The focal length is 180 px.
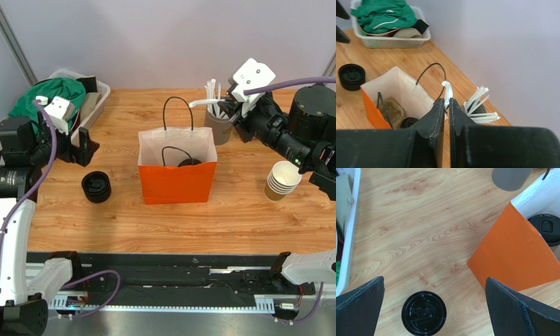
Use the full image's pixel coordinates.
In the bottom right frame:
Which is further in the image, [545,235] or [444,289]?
[444,289]

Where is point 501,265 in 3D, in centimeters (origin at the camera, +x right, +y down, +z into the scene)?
(9.4, 2.5, 32.4)

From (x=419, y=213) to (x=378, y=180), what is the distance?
0.176 metres

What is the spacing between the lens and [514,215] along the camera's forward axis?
0.768ft

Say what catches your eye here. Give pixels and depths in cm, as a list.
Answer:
- bag [517, 250]: 26.4 cm
- lid [548, 229]: 39.3 cm
- basket [350, 221]: 37.6 cm
- grey cup [513, 173]: 51.9 cm

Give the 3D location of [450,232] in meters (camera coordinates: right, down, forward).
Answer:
(0.006, -0.054, 0.509)

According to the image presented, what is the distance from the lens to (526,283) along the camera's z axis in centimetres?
28.3

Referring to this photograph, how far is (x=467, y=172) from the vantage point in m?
0.591

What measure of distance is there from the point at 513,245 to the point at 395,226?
342mm

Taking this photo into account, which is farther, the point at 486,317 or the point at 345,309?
the point at 486,317

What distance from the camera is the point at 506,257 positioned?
0.298 meters

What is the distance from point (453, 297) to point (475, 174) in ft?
1.299

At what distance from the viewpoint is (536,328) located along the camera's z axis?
7.5 centimetres

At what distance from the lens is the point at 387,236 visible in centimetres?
48.8

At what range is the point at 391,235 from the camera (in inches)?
19.29

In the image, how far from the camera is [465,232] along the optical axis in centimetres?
51.3

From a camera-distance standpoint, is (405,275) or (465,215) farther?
(465,215)

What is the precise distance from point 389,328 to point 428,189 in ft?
1.332
